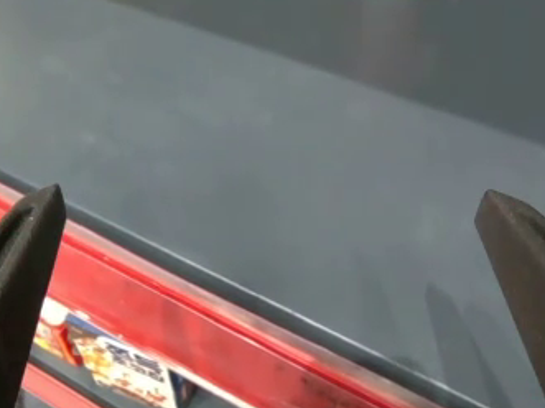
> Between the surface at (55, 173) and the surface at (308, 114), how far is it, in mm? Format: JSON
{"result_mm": 103}
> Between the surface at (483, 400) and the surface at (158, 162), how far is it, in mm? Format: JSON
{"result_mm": 137}
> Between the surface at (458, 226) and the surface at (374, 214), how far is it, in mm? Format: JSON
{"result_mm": 31}
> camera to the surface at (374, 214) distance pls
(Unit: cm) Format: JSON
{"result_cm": 20.0}
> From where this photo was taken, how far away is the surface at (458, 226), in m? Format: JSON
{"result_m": 0.202}
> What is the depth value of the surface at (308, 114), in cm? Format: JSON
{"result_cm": 22.7}
